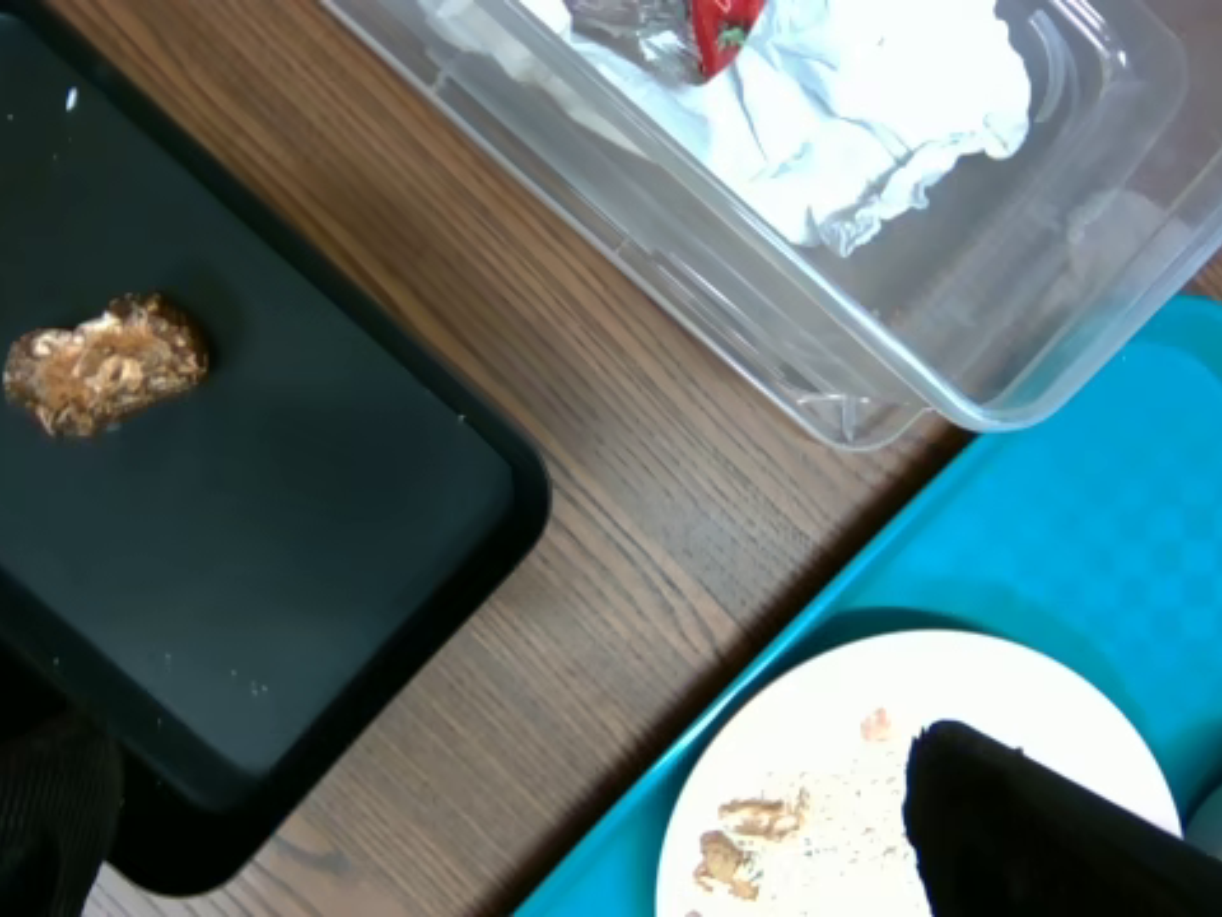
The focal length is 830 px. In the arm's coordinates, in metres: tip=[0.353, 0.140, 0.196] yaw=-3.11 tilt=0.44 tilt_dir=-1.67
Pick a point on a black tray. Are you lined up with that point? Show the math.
Black tray: at (199, 574)
Spot straight below the gripper: (478, 545)
Gap right in the picture ≈ -0.098 m
Gap up in the picture ≈ -0.011 m
Picture right, in the arm's axes = (cos(yaw), sin(yaw)) = (cos(-3.11), sin(-3.11)) = (-1.000, -0.032)
Picture up, in the arm's axes = (-sin(yaw), cos(yaw)) = (0.032, -1.000)
Move = gap right × picture right + gap up × picture up = -0.098 × (-1.000, -0.032) + (-0.011) × (0.032, -1.000) = (0.098, 0.014) m
Goal = tip + move = (0.353, 0.140) + (0.098, 0.014) = (0.451, 0.154) m
Distance to move = √(0.098² + 0.014²) = 0.099 m
Lined up (within 0.02 m)? 0.099 ≥ 0.02, so no
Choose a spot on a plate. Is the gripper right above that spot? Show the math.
Plate: at (815, 737)
Spot straight below the gripper: (478, 545)
Gap right in the picture ≈ 0.122 m
Gap up in the picture ≈ -0.069 m
Picture right, in the arm's axes = (cos(yaw), sin(yaw)) = (cos(-3.11), sin(-3.11)) = (-1.000, -0.032)
Picture up, in the arm's axes = (-sin(yaw), cos(yaw)) = (0.032, -1.000)
Move = gap right × picture right + gap up × picture up = 0.122 × (-1.000, -0.032) + (-0.069) × (0.032, -1.000) = (-0.124, 0.065) m
Goal = tip + move = (0.353, 0.140) + (-0.124, 0.065) = (0.229, 0.205) m
Distance to move = √((-0.124)² + 0.065²) = 0.140 m
Lined up (within 0.02 m)? 0.140 ≥ 0.02, so no
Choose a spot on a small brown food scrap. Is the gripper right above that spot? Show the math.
Small brown food scrap: at (92, 373)
Spot straight below the gripper: (478, 545)
Gap right in the picture ≈ -0.125 m
Gap up in the picture ≈ 0.058 m
Picture right, in the arm's axes = (cos(yaw), sin(yaw)) = (cos(-3.11), sin(-3.11)) = (-1.000, -0.032)
Picture up, in the arm's axes = (-sin(yaw), cos(yaw)) = (0.032, -1.000)
Move = gap right × picture right + gap up × picture up = -0.125 × (-1.000, -0.032) + 0.058 × (0.032, -1.000) = (0.127, -0.054) m
Goal = tip + move = (0.353, 0.140) + (0.127, -0.054) = (0.480, 0.086) m
Distance to move = √(0.127² + (-0.054)²) = 0.138 m
Lined up (within 0.02 m)? 0.138 ≥ 0.02, so no
